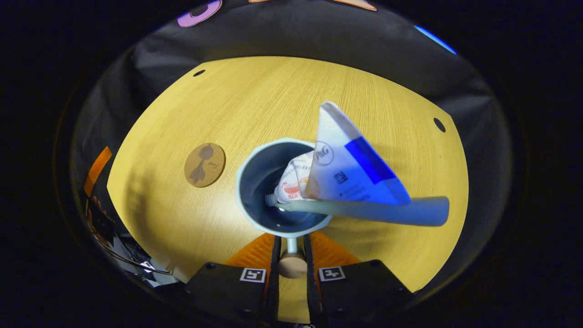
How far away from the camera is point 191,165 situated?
214mm

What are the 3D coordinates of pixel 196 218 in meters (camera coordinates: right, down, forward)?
(-0.147, 0.090, 0.180)

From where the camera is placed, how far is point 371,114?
0.242 metres

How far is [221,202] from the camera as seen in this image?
19.0 centimetres

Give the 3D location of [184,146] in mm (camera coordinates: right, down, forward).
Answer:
(-214, -50, 233)

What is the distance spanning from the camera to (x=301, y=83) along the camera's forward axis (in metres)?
0.287

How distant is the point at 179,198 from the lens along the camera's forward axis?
7.60 inches

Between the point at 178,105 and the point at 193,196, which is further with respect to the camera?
the point at 178,105

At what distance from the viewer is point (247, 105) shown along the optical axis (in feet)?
0.863

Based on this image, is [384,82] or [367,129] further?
[384,82]

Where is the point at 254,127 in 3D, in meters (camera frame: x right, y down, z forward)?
(-0.065, -0.080, 0.239)

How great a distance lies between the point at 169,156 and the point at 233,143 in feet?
0.521

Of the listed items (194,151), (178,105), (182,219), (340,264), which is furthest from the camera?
(178,105)

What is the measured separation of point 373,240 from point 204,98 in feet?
1.596

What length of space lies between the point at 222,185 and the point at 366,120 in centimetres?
27.8

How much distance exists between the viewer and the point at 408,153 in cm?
20.6

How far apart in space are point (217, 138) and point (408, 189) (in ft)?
1.127

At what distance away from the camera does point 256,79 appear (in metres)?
0.302

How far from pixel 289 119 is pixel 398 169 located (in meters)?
0.211

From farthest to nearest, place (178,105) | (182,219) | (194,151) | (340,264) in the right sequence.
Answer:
(178,105)
(194,151)
(182,219)
(340,264)

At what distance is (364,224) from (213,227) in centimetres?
21.3

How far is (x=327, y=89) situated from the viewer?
0.902 feet

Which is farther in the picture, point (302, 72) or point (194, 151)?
point (302, 72)
